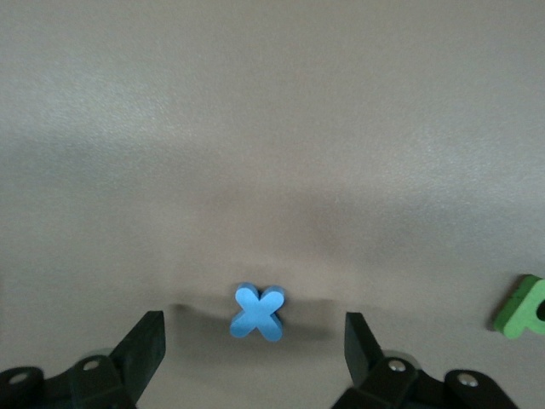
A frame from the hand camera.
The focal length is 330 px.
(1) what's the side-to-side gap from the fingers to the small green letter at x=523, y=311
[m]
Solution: Right: 0.126 meters
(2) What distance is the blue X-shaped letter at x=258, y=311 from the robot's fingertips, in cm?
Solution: 2.1 centimeters
